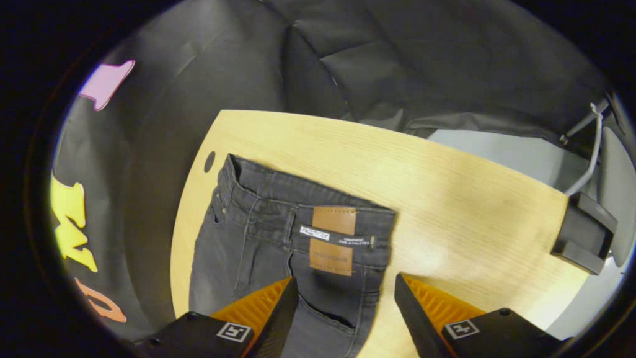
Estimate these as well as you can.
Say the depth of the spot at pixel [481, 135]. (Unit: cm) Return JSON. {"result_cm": 67.9}
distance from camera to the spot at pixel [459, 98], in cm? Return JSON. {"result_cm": 62.1}
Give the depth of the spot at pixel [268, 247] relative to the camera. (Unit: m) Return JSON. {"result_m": 0.224}
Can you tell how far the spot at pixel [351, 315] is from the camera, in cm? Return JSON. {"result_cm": 14.8}
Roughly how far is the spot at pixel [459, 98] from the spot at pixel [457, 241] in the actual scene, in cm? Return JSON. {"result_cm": 82.5}
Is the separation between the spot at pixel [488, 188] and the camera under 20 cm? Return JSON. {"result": true}
